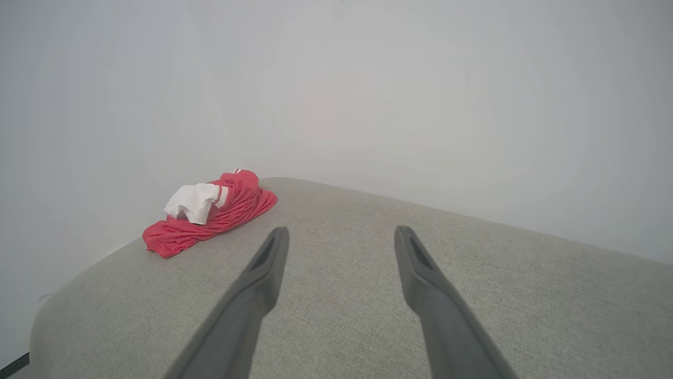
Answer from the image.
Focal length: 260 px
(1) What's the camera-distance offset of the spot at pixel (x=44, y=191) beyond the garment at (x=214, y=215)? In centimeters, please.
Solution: 24.6
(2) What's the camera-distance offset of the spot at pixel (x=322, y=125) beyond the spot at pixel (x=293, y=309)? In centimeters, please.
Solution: 39.4
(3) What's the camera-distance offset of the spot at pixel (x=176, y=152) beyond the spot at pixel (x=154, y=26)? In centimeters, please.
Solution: 13.9
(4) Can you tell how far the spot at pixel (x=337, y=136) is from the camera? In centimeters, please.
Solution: 65.4
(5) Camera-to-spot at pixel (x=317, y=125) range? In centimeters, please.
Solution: 67.8
